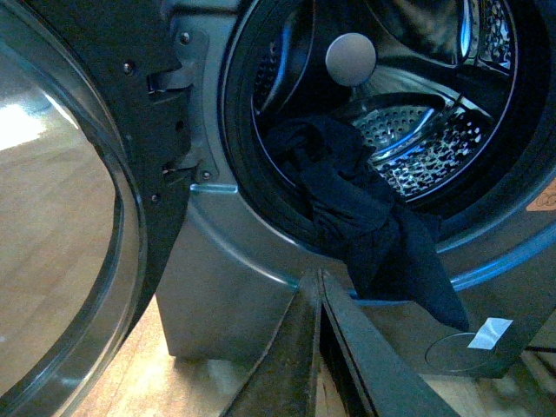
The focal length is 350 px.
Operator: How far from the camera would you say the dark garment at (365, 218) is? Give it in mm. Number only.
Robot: 423
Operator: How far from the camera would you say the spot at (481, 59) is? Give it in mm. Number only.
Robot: 669
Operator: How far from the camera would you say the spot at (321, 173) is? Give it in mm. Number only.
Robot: 445
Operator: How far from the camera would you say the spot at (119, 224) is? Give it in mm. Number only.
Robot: 265
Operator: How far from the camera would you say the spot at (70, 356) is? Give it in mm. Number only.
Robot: 275
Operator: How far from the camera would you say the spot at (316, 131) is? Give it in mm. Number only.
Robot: 501
